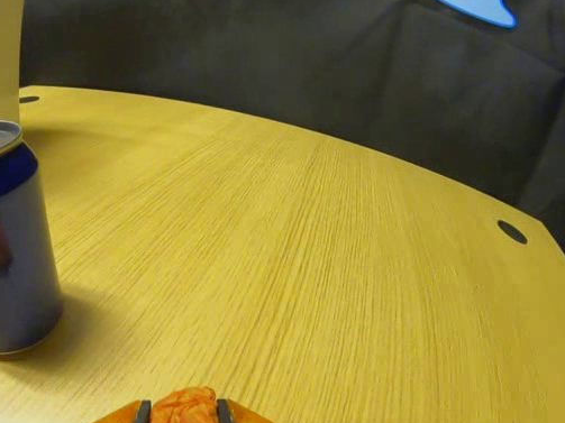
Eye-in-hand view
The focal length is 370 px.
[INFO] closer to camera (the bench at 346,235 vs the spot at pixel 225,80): the bench at 346,235
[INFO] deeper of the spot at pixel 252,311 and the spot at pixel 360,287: the spot at pixel 360,287
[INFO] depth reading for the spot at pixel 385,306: 24.3 cm
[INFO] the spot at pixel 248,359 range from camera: 17.1 cm
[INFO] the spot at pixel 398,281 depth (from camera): 27.7 cm
